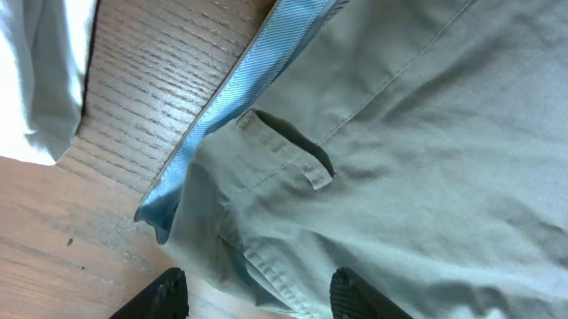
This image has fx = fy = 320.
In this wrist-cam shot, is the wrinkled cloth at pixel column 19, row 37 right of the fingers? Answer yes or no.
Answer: no
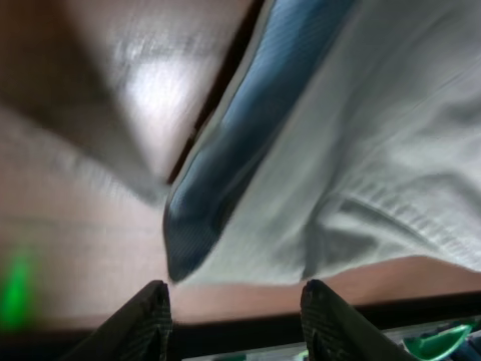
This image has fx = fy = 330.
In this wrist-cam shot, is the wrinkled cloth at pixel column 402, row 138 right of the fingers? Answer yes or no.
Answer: yes
